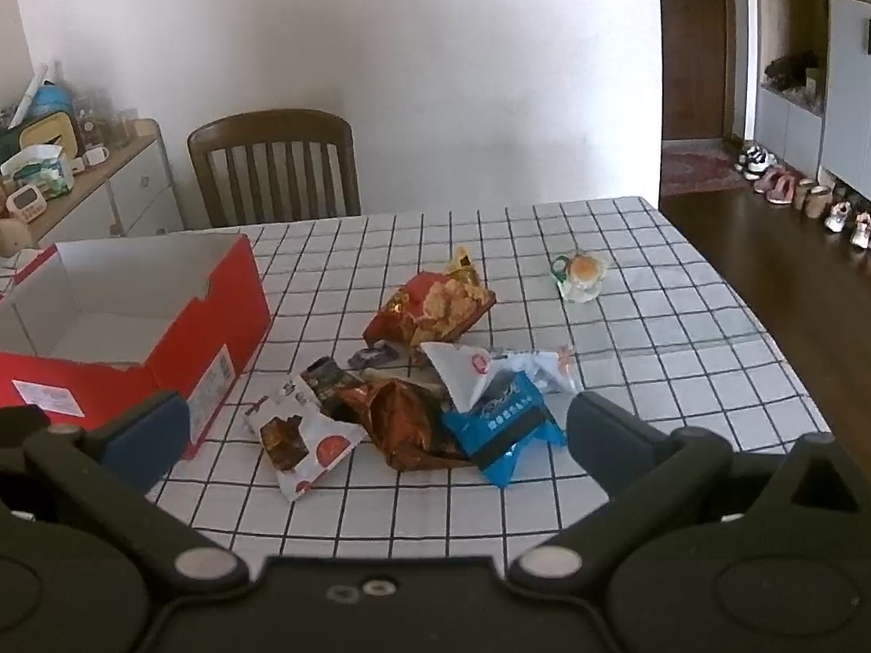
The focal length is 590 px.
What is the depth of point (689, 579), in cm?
4.9
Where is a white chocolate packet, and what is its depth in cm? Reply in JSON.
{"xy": [300, 435], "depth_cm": 40.8}
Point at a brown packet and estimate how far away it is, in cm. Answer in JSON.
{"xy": [409, 420], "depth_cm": 39.1}
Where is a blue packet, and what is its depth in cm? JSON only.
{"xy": [500, 424], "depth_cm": 38.2}
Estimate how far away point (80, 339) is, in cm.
61.5
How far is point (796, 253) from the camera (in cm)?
181.2
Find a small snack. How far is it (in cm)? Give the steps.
Position in the image: (582, 271)
Opposite edges: (579, 251), (579, 303)
Apparent size = 303 − 251 = 52 px
True size ≈ 5.2 cm
Distance = focal length × true size / apparent size = 590 × 5.2 / 52 = 59.0 cm
